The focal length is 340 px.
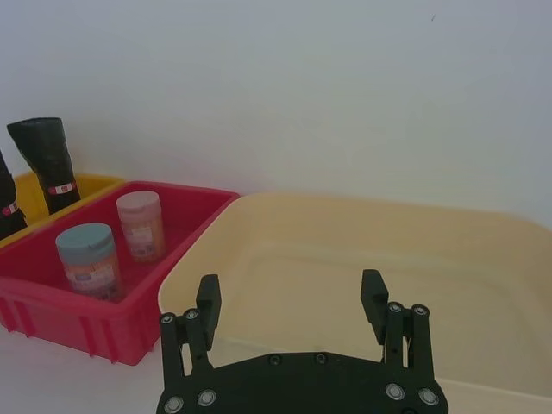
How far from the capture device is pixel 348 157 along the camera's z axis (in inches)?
16.12

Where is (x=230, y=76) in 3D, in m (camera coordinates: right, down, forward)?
(-0.057, -0.158, 0.407)

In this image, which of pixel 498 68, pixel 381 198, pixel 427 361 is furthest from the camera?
pixel 381 198

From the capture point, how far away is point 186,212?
47.9cm

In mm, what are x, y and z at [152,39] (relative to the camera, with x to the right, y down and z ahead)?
(-154, -207, 414)

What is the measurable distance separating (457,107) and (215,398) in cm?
36.7

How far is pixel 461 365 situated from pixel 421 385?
0.232 metres

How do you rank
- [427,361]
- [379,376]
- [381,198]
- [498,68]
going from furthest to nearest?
[381,198] > [498,68] > [427,361] > [379,376]

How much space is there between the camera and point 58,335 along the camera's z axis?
0.984 ft

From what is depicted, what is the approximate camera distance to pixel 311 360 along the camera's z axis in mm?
111

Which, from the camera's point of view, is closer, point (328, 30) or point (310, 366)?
point (310, 366)

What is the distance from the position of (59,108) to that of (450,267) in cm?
57.2

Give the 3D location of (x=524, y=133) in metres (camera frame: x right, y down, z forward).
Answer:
(0.254, -0.076, 0.345)

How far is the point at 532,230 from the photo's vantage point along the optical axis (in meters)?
0.367

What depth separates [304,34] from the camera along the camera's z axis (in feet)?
1.198

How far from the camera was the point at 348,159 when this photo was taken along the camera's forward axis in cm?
41.0

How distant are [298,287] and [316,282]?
0.075 feet

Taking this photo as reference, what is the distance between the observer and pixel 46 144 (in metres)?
0.421

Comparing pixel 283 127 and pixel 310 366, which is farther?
pixel 283 127

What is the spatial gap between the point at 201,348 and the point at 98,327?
0.601 feet

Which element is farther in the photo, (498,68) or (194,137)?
(194,137)

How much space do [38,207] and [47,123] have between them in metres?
0.157

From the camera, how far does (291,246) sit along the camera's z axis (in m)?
0.448
